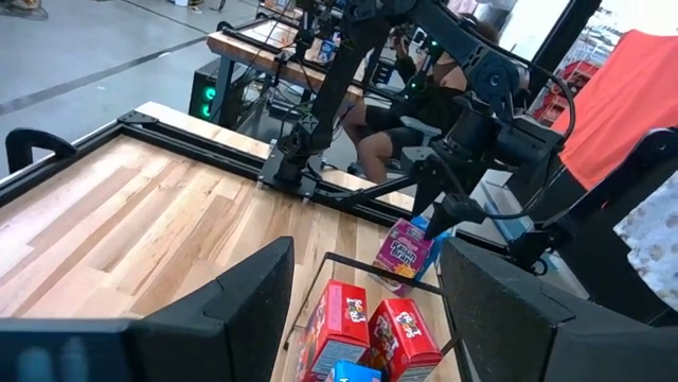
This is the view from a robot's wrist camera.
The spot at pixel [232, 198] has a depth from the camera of sixty-nine centimetres.
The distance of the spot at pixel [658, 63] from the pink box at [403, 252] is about three hundred twelve centimetres.
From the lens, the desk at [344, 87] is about sixty-five centimetres away.
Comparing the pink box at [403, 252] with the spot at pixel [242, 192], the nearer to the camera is the pink box at [403, 252].
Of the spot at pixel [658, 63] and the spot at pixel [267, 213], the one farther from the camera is the spot at pixel [658, 63].
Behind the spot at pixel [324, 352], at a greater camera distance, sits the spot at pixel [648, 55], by two hundred twenty-nine centimetres.
